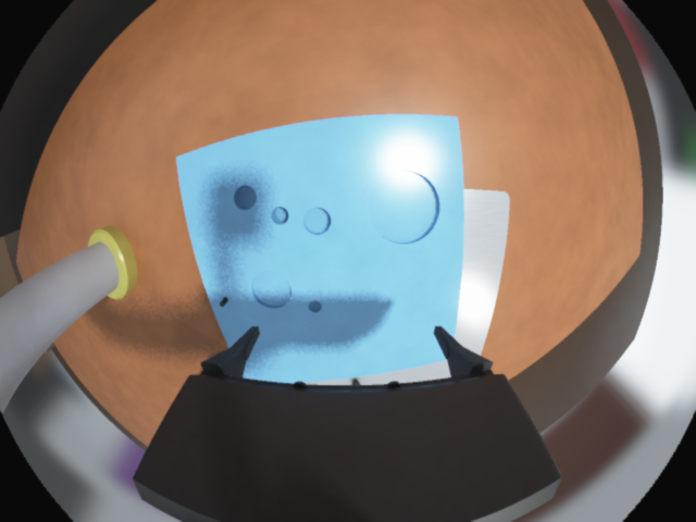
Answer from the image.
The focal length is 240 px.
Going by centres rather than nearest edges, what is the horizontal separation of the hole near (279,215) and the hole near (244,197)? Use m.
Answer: 0.028 m
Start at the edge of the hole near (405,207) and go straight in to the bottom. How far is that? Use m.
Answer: 0.004 m
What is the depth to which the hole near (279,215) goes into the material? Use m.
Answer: 0.015 m
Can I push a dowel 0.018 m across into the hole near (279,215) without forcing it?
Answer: No
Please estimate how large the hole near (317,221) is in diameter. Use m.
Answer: 0.019 m
